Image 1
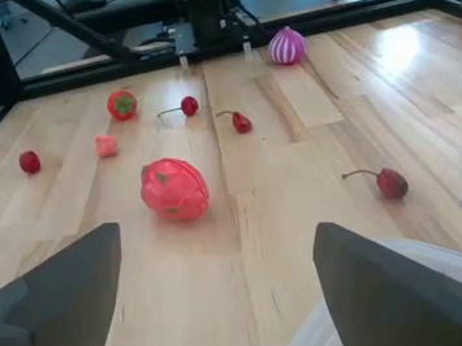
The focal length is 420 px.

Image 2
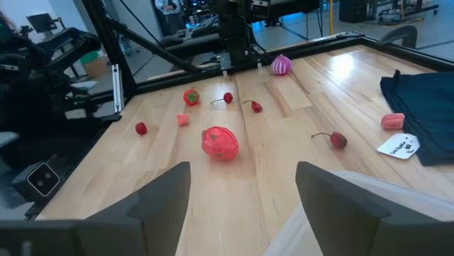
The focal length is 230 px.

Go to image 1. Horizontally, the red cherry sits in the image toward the left.
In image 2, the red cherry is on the left.
